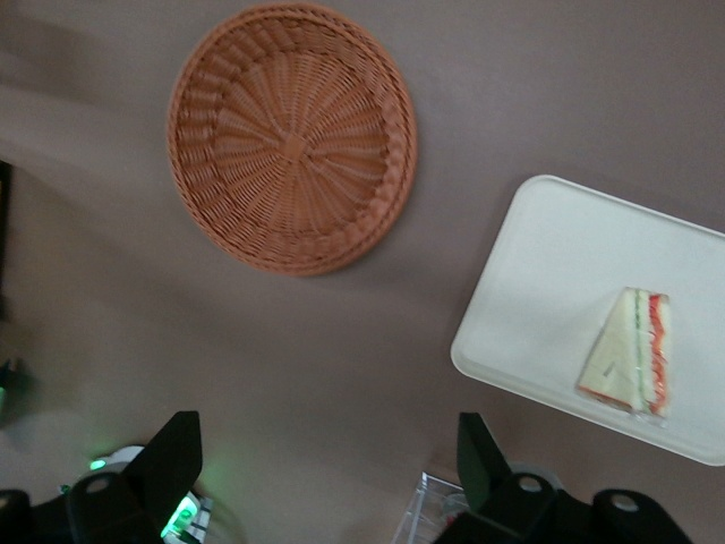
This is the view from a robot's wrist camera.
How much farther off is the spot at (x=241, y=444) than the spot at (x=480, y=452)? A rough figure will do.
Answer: 0.55 metres
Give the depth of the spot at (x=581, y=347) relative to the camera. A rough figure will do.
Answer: 0.54 metres
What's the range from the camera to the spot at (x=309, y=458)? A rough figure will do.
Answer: 0.65 metres
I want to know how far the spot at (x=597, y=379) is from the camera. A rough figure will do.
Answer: 0.54 metres
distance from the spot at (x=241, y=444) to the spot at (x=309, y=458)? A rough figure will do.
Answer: 0.11 metres
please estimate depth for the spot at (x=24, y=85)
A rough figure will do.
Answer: 0.58 metres
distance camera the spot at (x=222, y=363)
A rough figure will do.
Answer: 0.64 metres
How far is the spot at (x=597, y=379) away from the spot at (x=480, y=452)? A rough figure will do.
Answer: 0.50 metres
